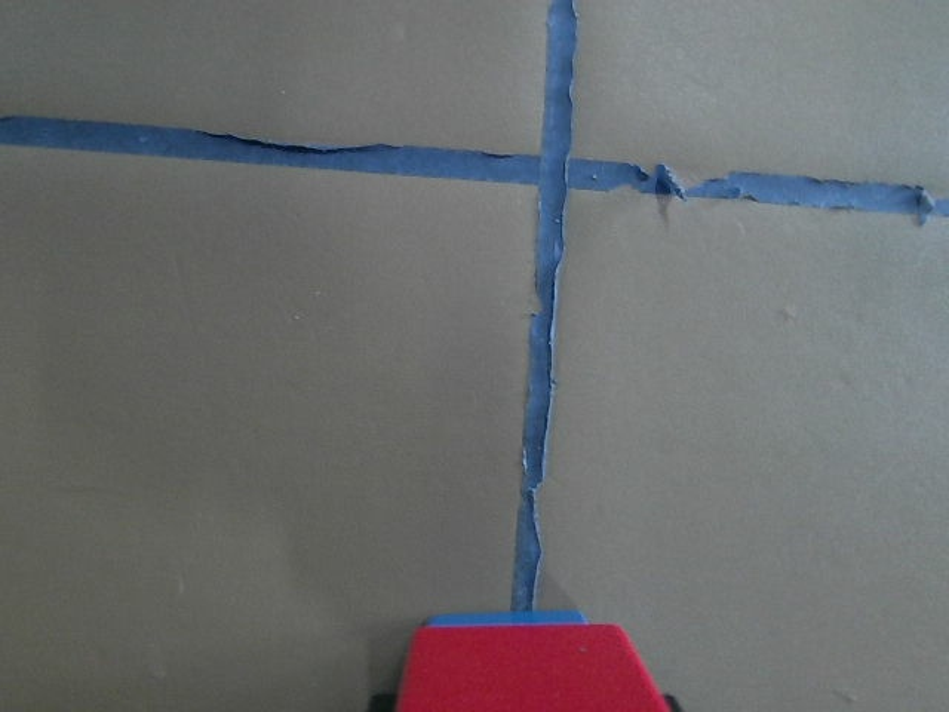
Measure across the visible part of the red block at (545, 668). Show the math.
True size ~ 5.3 cm
Edges: (407, 668), (645, 668)
Size in pixels = 645 - 407 = 238 px
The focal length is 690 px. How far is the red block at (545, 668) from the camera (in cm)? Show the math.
Depth = focal length * true size / size in pixels = 690 * 5.3 / 238 = 15.4 cm
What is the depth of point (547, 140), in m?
0.229
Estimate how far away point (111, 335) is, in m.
0.221
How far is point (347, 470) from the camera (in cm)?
22.2
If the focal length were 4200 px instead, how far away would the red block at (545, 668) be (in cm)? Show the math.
Depth = focal length * true size / size in pixels = 4200 * 5.3 / 238 = 93.5 cm
